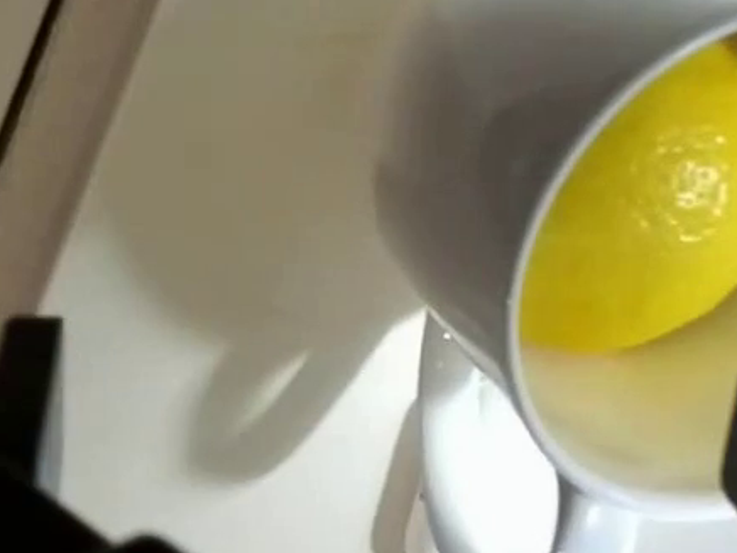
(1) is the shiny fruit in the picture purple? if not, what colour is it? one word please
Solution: yellow
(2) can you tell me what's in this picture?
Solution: a white mug tipped toward the camera with a shiny yellow lemon-like object inside, casting a shadow on a pale surface.
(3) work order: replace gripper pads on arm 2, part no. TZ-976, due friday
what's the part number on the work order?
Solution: the part number is TZ-976.
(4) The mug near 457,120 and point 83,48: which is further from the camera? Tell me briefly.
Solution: Point 83,48, by depth.
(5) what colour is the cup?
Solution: the cup is white.
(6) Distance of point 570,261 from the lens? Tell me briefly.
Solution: 254 millimeters, roughly.
